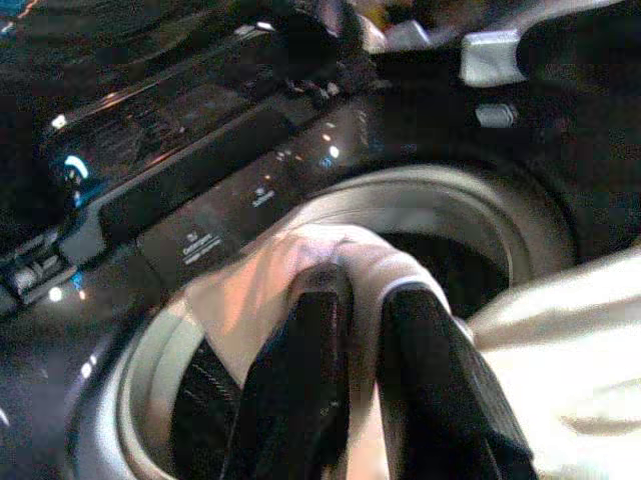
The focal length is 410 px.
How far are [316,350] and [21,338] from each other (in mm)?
408

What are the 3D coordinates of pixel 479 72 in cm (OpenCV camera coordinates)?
(15.3, -16.9, 40.1)

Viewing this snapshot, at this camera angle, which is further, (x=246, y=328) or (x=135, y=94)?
(x=135, y=94)

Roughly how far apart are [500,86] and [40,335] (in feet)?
1.607

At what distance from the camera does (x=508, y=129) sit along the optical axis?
1.327 feet

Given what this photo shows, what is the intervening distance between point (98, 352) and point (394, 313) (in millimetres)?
411

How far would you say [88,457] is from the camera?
12.82 inches

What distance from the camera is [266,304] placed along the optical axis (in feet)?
0.360

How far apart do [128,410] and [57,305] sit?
0.120 m

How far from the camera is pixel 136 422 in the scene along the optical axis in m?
0.384

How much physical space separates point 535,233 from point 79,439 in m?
0.446

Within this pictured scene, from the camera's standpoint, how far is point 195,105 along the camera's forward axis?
0.432 m

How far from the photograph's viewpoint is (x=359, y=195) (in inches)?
21.73

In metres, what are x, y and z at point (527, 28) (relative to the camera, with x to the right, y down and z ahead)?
(0.170, -0.180, 0.339)

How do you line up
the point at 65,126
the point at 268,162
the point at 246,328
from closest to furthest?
the point at 246,328, the point at 65,126, the point at 268,162

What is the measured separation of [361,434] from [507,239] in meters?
0.382

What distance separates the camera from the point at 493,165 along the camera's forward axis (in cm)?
44.4

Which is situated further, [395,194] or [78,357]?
[395,194]

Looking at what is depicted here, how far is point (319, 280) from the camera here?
0.082 metres

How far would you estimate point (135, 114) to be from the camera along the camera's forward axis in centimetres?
39.9

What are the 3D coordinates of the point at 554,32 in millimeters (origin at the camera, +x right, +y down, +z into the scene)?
(183, -168, 321)

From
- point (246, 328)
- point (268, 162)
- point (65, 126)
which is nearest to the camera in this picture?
point (246, 328)

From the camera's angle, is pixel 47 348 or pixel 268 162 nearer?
pixel 47 348
